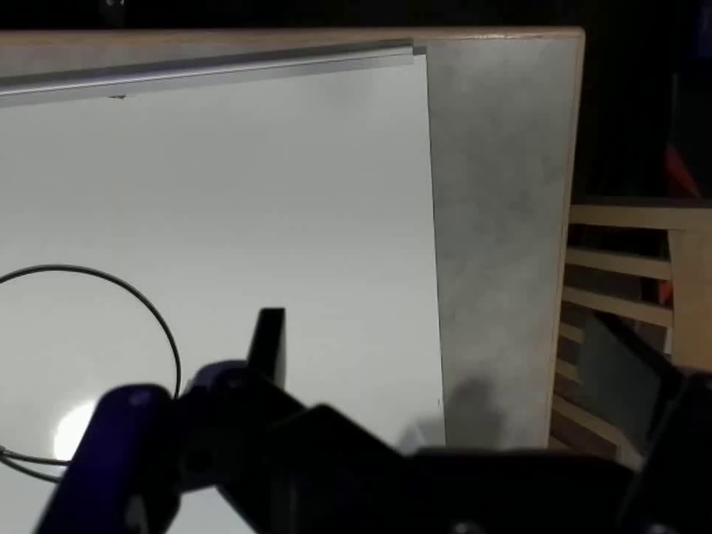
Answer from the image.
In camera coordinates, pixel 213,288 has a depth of 21.4 inches.
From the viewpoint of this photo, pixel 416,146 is 22.0 inches away.
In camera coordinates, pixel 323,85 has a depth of 20.3 inches.
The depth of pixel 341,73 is 20.3 inches.
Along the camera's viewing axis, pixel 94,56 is 17.9 inches out.
